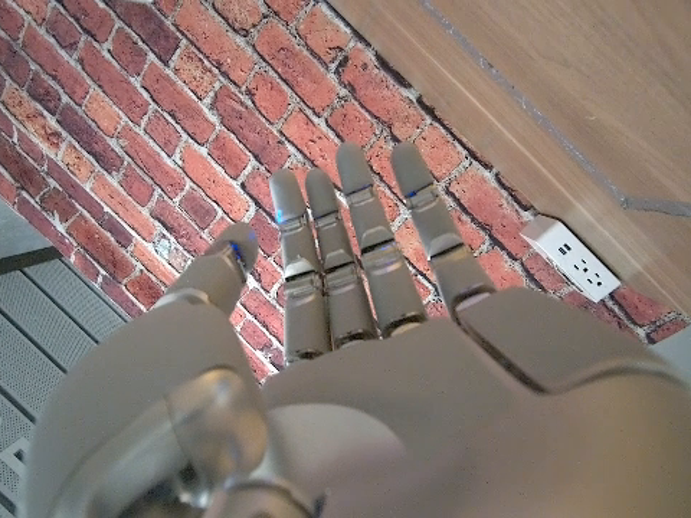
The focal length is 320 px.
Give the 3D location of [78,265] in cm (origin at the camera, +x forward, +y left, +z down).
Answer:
(73.2, 67.5, 1.5)

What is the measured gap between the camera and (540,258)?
24.92 inches

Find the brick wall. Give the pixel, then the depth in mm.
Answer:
[144, 131], 647 mm

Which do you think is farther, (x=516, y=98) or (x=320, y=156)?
(x=320, y=156)

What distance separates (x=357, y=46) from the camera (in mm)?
574

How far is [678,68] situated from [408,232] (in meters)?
0.462

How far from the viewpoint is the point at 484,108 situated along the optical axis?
16.32 inches

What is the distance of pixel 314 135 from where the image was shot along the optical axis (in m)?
0.615

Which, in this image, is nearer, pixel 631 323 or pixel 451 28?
pixel 451 28

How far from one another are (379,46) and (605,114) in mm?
378

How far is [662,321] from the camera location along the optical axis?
24.75 inches

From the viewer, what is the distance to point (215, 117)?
2.047ft

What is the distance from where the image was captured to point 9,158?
70.3cm

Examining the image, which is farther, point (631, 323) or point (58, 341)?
point (58, 341)

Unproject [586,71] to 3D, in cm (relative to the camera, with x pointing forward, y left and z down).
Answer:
(23.6, -15.7, -11.4)

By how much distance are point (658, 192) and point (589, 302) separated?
41.2 cm

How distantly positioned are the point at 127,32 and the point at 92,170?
285 millimetres

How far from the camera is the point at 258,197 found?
2.147ft
